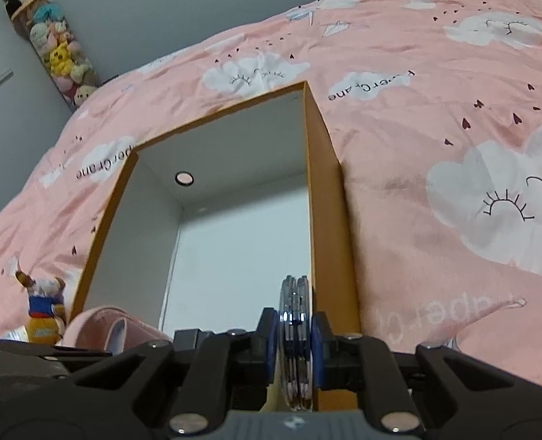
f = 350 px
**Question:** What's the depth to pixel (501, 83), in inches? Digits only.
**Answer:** 17.3

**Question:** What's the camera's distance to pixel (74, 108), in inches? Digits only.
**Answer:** 82.2

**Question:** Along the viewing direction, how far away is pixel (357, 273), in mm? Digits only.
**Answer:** 294

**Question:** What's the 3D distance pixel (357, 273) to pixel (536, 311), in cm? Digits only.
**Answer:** 15.0

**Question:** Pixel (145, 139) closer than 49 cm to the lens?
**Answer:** no

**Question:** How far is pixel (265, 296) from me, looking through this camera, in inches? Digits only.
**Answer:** 13.4

